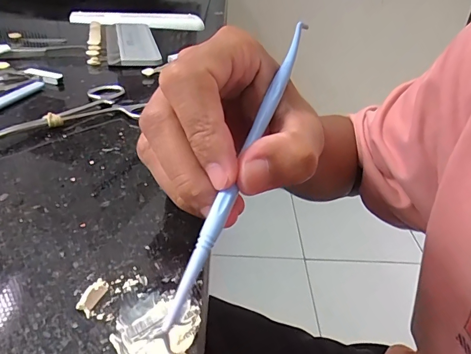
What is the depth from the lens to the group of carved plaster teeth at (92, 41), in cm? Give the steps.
Edge pixels: (94, 21), (93, 65)
Physical size parallel to the image plane ≈ 4.6 cm
Apparent size = √((94 − 93)² + (65 − 21)²) = 44 px
Focal length ≈ 400 px
Depth = focal length × physical size ÷ apparent size = 400 × 4.6 ÷ 44 = 41.8 cm
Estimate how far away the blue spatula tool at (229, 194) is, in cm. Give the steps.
Edge pixels: (305, 24), (164, 332)
Physical size parallel to the image plane ≈ 13.9 cm
Apparent size = √((305 − 164)² + (332 − 24)²) = 339 px
Depth = focal length × physical size ÷ apparent size = 400 × 13.9 ÷ 339 = 16.4 cm
